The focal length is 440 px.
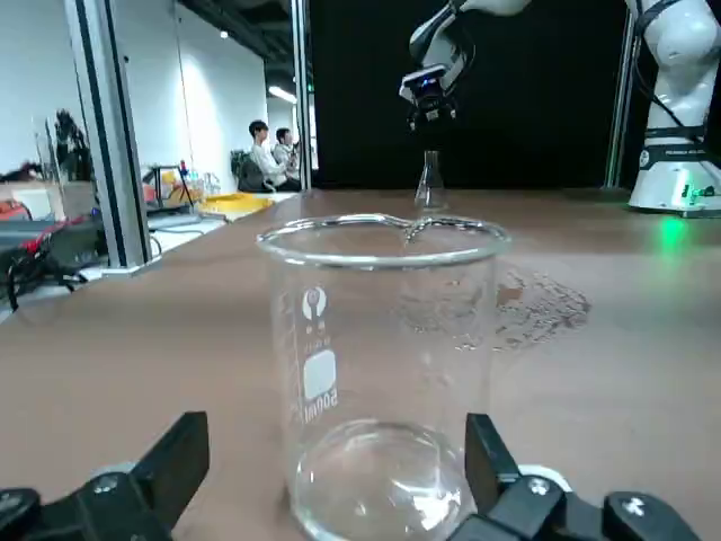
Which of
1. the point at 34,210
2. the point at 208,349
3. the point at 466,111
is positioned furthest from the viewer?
the point at 466,111

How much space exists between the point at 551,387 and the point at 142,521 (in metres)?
0.26

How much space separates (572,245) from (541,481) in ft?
2.20

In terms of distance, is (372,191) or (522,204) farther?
(372,191)

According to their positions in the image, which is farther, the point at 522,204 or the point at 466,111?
the point at 466,111

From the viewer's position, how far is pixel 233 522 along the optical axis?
0.605 feet

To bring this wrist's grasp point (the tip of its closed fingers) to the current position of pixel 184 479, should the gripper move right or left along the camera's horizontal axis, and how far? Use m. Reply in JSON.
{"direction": "left", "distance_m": 0.042}

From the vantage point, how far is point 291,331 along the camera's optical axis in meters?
0.20

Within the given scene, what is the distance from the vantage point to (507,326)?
382 millimetres

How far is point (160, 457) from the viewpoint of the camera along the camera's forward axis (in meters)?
0.11

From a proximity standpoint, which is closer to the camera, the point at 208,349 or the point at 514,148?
the point at 208,349

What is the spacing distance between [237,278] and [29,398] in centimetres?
28.1

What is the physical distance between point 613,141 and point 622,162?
0.09 meters

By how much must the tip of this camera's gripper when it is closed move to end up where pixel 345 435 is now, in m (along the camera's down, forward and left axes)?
(0.018, 0.032, -0.001)

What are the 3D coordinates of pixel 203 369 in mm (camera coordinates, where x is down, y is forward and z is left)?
(68, 319, 116)

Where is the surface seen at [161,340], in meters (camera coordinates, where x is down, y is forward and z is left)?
(0.055, 0.369, 0.170)

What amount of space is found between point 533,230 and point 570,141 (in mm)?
1028

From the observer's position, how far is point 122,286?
52.3 cm

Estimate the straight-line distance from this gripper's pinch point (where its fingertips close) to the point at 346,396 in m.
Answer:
0.03

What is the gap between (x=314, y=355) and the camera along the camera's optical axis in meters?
0.19

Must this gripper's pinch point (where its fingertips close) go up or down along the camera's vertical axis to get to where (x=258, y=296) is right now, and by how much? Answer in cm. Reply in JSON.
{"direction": "up", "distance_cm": 2.8}

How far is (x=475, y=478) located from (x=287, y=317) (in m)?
0.10

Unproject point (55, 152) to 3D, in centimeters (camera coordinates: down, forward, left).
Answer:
(-26.8, 93.5, 66.2)

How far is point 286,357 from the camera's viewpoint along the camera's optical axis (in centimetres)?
20.2

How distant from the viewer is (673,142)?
0.95 m

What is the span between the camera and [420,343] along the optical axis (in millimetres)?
196

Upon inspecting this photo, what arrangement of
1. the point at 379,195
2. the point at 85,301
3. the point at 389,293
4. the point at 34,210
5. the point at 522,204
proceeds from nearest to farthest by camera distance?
the point at 389,293
the point at 85,301
the point at 34,210
the point at 522,204
the point at 379,195
